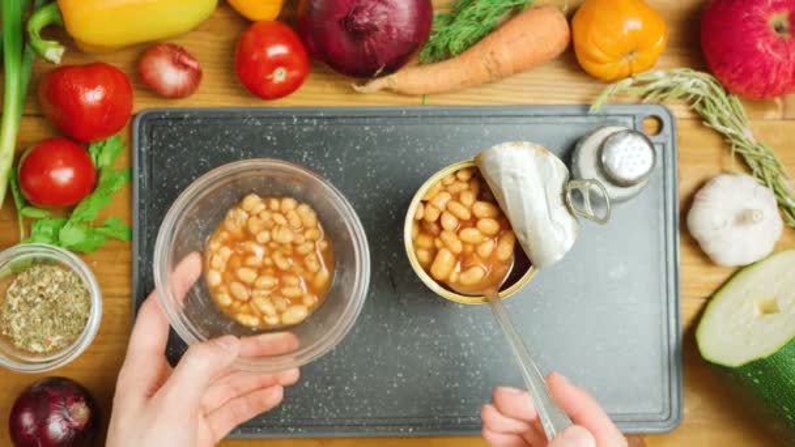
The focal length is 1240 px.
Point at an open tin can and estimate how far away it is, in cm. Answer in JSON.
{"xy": [519, 204], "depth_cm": 77.7}
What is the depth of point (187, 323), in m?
0.815
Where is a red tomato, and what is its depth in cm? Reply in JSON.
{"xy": [86, 99], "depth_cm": 82.0}
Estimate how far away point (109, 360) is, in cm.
86.9
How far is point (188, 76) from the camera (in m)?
0.850
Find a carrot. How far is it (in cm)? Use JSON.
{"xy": [487, 58], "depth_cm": 85.7}
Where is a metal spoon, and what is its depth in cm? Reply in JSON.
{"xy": [521, 353], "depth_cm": 78.5}
